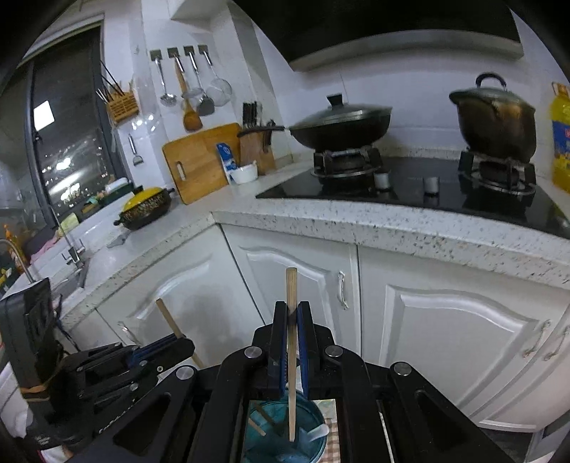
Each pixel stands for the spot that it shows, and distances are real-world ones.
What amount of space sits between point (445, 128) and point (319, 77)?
0.54 m

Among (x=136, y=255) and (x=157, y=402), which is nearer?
(x=157, y=402)

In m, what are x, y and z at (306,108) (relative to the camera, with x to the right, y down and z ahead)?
(0.086, -0.644, 0.821)

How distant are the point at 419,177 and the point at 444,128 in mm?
364

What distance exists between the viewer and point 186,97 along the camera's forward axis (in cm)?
67.9

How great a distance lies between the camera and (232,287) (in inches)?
29.64

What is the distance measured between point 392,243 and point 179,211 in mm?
762

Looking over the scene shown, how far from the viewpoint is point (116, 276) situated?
1.400 ft

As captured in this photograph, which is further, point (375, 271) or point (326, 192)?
point (326, 192)

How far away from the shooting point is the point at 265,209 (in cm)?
47.3

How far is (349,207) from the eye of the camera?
37.2 cm

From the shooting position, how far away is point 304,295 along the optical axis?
0.57m

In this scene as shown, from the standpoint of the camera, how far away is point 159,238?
0.53m

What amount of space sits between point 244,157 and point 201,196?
0.830ft

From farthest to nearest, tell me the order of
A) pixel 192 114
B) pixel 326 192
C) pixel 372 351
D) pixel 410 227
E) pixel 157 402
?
pixel 192 114
pixel 372 351
pixel 326 192
pixel 410 227
pixel 157 402

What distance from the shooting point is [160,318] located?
560 millimetres

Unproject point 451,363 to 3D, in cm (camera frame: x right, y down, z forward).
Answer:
(36.7, 24.8, 34.1)

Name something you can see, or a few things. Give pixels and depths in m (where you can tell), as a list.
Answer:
- fork handle (171,324)
- wooden chopstick (291,356)
- white spoon (320,431): 0.183 m
